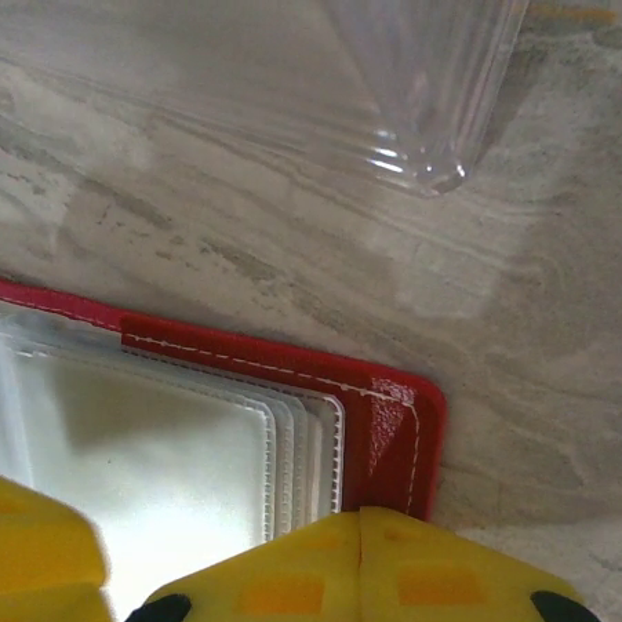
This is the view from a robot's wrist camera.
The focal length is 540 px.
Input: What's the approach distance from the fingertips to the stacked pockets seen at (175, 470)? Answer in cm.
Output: 0.9 centimeters
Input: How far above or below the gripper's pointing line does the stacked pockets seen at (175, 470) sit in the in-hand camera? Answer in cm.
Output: Up by 0.6 centimeters
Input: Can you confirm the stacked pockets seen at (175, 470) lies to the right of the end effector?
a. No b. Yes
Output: a
